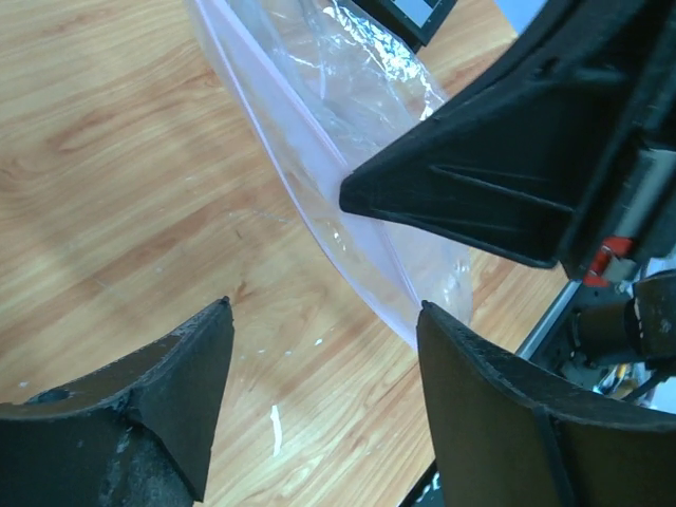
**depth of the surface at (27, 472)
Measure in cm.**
4.9 centimeters.

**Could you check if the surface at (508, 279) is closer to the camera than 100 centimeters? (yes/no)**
Yes.

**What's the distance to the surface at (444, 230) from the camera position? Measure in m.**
0.166 meters.

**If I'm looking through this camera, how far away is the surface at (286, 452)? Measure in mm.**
322 millimeters.

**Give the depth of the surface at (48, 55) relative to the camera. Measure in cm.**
32.1 centimeters.

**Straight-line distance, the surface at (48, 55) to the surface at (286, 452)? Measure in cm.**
33.2 centimeters.

